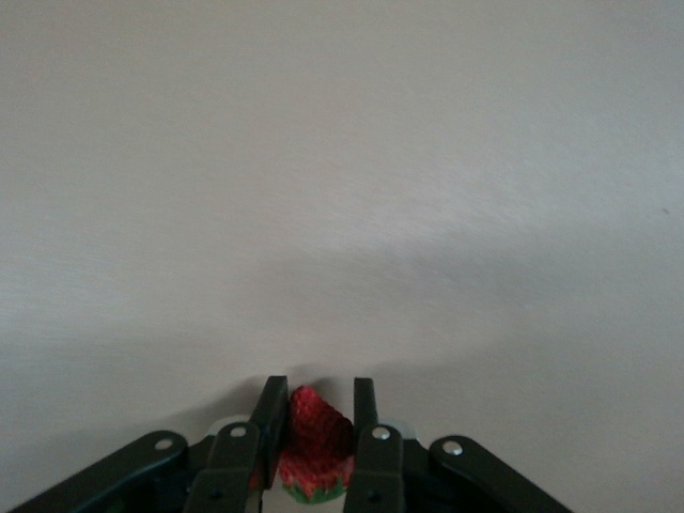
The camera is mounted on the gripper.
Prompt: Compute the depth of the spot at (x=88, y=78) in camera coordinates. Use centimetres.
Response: ~16.0 centimetres.

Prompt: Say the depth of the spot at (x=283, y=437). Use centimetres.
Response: ~14.4 centimetres.

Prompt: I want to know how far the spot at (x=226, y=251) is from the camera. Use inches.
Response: ~6.6 inches.

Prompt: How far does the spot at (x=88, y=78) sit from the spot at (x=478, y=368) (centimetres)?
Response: ~20.3 centimetres.

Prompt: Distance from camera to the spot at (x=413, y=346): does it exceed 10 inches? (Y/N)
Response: N.

